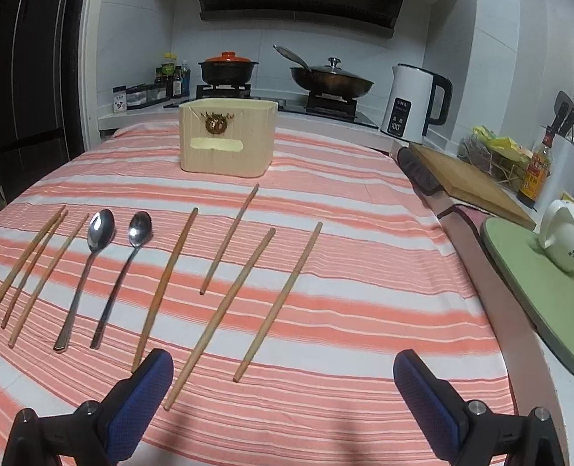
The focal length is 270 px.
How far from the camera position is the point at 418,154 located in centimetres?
54.0

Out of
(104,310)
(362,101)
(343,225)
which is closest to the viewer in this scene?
(104,310)

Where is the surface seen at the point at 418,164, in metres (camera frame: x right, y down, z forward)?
(0.277, -0.153, 0.512)

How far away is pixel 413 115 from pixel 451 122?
22.8cm

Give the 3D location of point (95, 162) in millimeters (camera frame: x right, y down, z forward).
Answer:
(-454, -187, 510)

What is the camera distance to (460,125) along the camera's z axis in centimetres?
73.5

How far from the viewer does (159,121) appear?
72.7 cm

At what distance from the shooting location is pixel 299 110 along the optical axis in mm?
868

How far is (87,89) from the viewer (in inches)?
25.83

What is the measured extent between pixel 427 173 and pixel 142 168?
55.4 centimetres

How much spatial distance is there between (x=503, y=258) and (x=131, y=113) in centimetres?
108.4

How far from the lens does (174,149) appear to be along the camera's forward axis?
567 mm

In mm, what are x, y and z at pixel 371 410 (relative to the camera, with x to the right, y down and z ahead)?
(61, 123, 153)

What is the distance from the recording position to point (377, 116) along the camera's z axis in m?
1.180

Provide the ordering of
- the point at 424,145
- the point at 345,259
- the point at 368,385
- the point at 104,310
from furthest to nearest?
the point at 424,145
the point at 345,259
the point at 104,310
the point at 368,385

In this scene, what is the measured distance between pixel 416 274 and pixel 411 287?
0.088 ft

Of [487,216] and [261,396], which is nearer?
[261,396]

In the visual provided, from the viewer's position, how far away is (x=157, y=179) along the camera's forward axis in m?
0.430

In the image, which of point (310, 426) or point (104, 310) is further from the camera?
point (104, 310)

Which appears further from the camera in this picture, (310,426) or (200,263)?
(200,263)

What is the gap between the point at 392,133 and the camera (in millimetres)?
733

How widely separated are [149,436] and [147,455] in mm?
15

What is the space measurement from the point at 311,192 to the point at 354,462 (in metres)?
0.374
